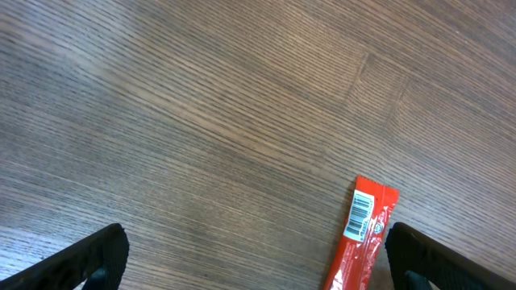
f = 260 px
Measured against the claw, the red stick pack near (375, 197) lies right.
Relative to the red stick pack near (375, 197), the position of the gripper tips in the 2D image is lower.
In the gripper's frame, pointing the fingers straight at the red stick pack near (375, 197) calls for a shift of 8.2 cm to the right and 4.1 cm down.
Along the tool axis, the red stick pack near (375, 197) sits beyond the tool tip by 7.8 cm.
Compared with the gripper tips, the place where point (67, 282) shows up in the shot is lower.
